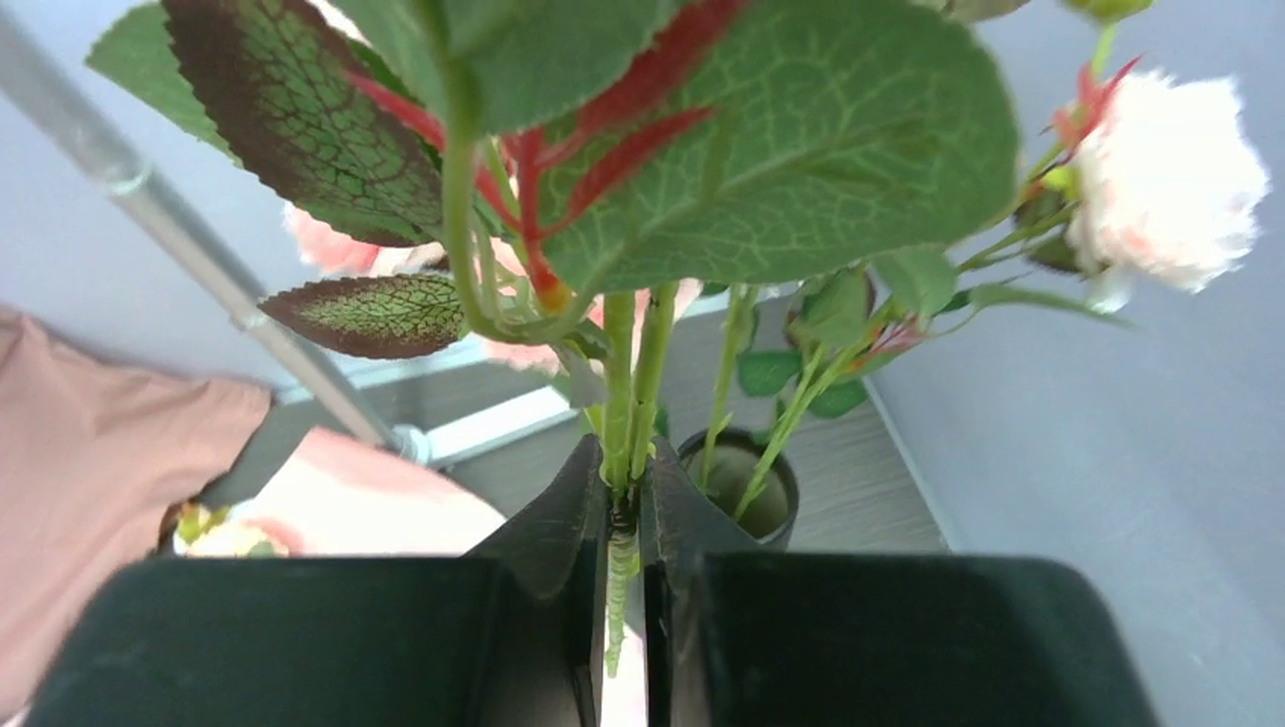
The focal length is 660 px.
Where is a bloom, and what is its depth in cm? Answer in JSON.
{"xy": [1170, 173], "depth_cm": 18.0}
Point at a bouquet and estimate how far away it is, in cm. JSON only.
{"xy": [587, 155], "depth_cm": 7.6}
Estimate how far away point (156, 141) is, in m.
0.415
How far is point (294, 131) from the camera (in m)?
0.077
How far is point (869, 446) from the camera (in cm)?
59.6
